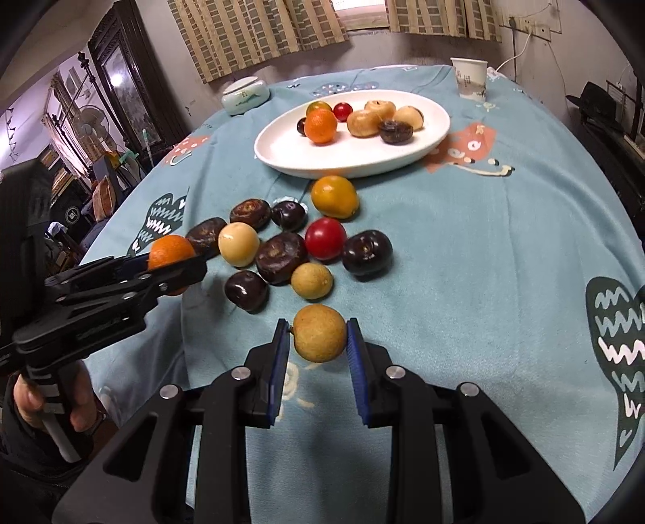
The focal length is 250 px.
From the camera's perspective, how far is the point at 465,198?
18.4 centimetres

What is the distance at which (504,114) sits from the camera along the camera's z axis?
0.249 m

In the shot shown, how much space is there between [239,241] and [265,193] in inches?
3.75

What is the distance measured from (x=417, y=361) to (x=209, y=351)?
146 millimetres

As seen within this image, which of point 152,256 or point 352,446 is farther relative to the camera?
point 152,256

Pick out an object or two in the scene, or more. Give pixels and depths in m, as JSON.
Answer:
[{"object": "small tan round fruit", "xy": [319, 333], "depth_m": 0.106}]

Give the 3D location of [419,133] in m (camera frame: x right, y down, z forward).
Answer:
(0.127, -0.164, 0.263)

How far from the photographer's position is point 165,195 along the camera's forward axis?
0.368m

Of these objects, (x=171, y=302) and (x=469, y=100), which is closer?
(x=171, y=302)

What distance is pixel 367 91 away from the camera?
33.4cm

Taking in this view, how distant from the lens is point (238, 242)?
0.197 m

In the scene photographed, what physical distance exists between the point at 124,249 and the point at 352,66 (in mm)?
1180

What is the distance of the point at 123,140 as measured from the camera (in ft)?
4.626

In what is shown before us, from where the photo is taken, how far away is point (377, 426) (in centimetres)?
6.3

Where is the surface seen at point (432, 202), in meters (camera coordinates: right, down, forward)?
(0.097, -0.052, 0.192)

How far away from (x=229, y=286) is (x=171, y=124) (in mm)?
1745

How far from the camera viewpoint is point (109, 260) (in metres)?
0.146

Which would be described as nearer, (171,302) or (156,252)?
(156,252)
